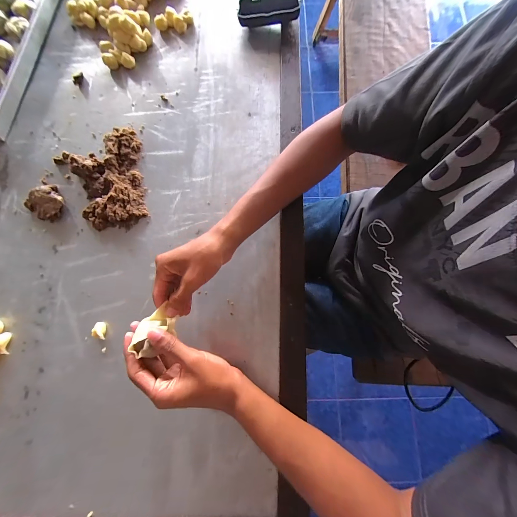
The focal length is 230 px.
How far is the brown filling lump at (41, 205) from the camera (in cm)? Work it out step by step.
Edge pixels: (23, 202), (64, 202)
Actual size ~ 6.4 cm
Size in pixels = 64 - 23 = 41 px
Depth = focal length * actual size / size in pixels = 230 * 6.4 / 41 = 35.9 cm
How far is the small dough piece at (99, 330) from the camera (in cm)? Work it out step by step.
Edge pixels: (101, 321), (101, 340)
Actual size ~ 2.7 cm
Size in pixels = 340 - 321 = 19 px
Depth = focal length * actual size / size in pixels = 230 * 2.7 / 19 = 32.7 cm
